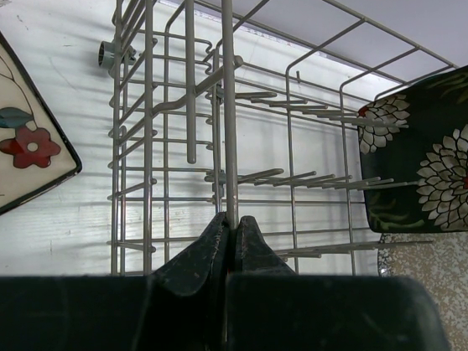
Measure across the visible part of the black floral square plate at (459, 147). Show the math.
Real size ≈ 19.7 cm
Edge pixels: (433, 76), (448, 231)
Apparent size = √((448 - 433)² + (231 - 76)²) = 156 px
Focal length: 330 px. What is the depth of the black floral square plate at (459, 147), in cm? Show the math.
Depth = focal length × real size / apparent size = 330 × 19.7 / 156 = 41.7 cm
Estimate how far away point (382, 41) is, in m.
0.542
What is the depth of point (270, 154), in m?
0.453
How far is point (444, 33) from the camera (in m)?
0.540
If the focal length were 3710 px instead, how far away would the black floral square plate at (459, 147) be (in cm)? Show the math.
Depth = focal length × real size / apparent size = 3710 × 19.7 / 156 = 468.5 cm
